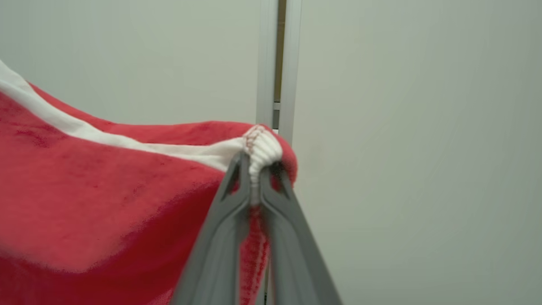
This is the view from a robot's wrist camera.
What's the 3D distance pixel 281,121 to pixel 474,9? Roughly is fine. Answer in a sentence.
Answer: Pixel 281,121 and pixel 474,9 are 40 centimeters apart.
closer one? pixel 474,9 / pixel 148,64
Answer in a sentence.
Answer: For pixel 474,9 versus pixel 148,64, closer to the camera is pixel 474,9.
How far away does pixel 301,151 sit from the point where this was shot? Roughly is fine. Answer in a sentence.
Answer: The range from the camera to pixel 301,151 is 60 centimeters.
Give me the range from the camera to pixel 348,42. Roughly is fine. Answer in a sentence.
Answer: Pixel 348,42 appears at a camera distance of 54 centimeters.
Find the depth of pixel 281,121. Roughly is fine. Answer in a sentence.
Answer: Relative to the camera, pixel 281,121 sits at a depth of 60 centimeters.
